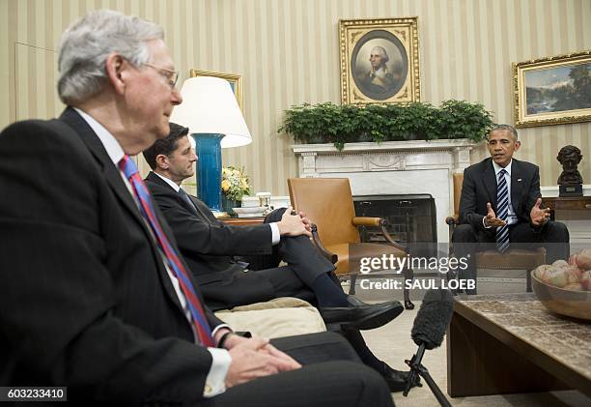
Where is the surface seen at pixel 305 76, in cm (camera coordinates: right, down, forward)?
(14, -170, 664)

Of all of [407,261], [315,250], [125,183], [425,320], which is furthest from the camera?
[407,261]

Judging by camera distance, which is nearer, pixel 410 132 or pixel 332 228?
pixel 332 228

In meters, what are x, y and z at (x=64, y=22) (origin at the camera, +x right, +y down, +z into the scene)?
(-2.94, -2.29, 6.29)

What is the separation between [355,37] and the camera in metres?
6.56

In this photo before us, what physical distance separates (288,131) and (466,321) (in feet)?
14.3

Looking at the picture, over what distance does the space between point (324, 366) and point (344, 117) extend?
17.8 ft

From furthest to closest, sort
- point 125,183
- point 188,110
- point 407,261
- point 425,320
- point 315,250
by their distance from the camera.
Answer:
point 407,261 → point 188,110 → point 315,250 → point 425,320 → point 125,183

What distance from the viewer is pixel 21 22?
6172mm

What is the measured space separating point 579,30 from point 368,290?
445cm

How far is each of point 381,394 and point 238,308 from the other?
1435 mm

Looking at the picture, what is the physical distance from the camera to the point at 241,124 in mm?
3598

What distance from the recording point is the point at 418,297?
17.0 ft

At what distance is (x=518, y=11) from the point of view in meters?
6.58

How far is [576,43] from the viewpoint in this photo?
6449 mm

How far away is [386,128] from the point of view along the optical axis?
246 inches

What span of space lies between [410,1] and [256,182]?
3191 mm

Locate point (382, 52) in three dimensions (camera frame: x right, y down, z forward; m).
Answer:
(1.16, -2.00, 6.56)

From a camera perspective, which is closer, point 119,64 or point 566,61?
point 119,64

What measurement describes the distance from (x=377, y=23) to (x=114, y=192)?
6232mm

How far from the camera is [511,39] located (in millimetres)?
6574

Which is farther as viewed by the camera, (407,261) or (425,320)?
(407,261)

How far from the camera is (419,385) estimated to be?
102 inches
